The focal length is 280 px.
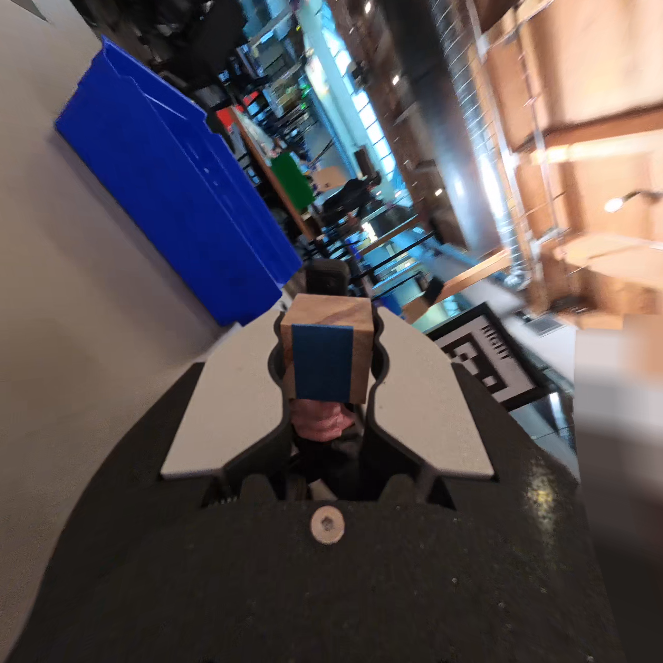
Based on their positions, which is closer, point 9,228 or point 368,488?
point 9,228

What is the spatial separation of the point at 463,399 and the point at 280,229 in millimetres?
487

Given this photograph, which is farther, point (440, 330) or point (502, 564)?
point (440, 330)

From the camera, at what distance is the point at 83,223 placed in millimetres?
258

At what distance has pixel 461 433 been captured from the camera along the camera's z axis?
0.069 meters

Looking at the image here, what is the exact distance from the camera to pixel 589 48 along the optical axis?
95.17 inches

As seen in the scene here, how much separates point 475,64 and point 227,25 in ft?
8.312

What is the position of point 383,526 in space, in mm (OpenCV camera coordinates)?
(9, 34, 49)

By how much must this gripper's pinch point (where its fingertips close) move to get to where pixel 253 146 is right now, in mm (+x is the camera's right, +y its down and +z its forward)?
(-404, -946, 1297)

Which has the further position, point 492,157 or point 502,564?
point 492,157

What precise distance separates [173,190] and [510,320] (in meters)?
5.311

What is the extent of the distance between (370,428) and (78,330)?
0.792 feet

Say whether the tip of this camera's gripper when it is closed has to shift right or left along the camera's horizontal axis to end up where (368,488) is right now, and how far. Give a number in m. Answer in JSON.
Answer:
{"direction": "right", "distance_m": 0.061}

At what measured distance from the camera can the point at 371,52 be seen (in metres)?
4.941

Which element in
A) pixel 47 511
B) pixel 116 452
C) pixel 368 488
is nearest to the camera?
pixel 116 452

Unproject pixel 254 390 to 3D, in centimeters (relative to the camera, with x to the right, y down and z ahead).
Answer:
(-2.2, 1.7, 8.1)

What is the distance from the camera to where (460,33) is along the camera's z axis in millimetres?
2689

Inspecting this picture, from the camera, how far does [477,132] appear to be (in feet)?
10.377

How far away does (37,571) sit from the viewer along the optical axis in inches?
5.26

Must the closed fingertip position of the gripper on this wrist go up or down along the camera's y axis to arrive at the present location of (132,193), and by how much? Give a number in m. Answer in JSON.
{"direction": "up", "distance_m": 0.142}

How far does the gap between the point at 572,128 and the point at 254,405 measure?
4408mm

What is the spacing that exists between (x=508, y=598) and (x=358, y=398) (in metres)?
0.086

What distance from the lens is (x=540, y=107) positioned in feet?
10.329

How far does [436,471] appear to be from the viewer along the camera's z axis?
0.201 feet

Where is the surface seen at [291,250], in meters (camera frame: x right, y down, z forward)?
(-0.075, -0.151, 0.516)

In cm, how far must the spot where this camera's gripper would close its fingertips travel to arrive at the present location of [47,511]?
18.1

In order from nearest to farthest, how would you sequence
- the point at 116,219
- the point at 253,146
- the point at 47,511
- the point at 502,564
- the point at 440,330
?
the point at 502,564
the point at 47,511
the point at 116,219
the point at 440,330
the point at 253,146
